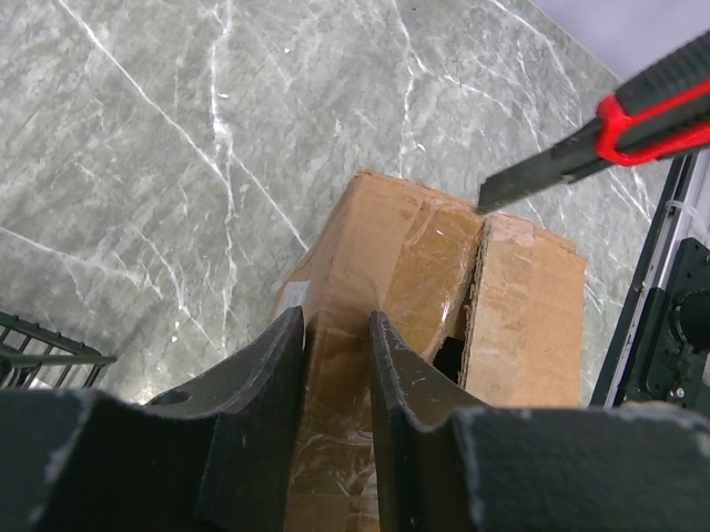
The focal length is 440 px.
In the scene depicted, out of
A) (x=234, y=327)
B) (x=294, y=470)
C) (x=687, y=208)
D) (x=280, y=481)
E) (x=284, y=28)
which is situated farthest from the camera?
(x=687, y=208)

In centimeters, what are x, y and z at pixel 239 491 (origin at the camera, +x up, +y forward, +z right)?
(-3.5, 6.8, -1.8)

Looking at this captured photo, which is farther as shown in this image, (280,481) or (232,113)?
(232,113)

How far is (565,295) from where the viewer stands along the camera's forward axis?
0.546ft

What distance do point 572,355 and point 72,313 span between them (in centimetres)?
31.6

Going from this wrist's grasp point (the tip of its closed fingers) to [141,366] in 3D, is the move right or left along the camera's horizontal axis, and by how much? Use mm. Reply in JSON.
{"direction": "left", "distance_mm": 148}

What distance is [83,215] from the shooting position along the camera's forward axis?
1.046 feet

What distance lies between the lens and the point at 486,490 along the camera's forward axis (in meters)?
0.031

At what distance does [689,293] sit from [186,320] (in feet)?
1.709

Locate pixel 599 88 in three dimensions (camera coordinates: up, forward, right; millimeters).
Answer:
(219, 520, 298)

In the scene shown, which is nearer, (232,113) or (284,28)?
(232,113)

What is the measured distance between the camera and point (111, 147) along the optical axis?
33.4 centimetres

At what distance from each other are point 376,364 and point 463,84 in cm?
42.8

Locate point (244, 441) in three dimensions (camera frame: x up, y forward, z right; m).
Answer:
(-0.027, 0.069, -0.017)

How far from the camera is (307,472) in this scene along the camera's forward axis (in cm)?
13.0

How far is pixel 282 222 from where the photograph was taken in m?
0.365

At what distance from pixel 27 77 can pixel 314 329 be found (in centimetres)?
34.1

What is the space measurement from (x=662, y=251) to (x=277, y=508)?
0.552 m

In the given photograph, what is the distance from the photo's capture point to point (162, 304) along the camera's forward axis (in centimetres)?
32.4

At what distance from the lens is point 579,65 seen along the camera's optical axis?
51.6 centimetres

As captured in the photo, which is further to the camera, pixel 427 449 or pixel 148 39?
pixel 148 39

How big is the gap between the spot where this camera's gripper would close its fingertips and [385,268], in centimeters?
2.4

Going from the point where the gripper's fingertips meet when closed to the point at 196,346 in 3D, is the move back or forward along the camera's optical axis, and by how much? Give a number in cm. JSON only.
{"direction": "forward", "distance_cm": 17.7}

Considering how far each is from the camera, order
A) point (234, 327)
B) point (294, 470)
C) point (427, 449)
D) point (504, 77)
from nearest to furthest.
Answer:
point (427, 449) < point (294, 470) < point (234, 327) < point (504, 77)

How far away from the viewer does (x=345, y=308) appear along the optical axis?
0.143 meters

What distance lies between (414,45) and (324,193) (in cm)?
19.5

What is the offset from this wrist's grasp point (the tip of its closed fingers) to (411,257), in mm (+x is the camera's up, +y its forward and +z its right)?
(22, 4, 26)
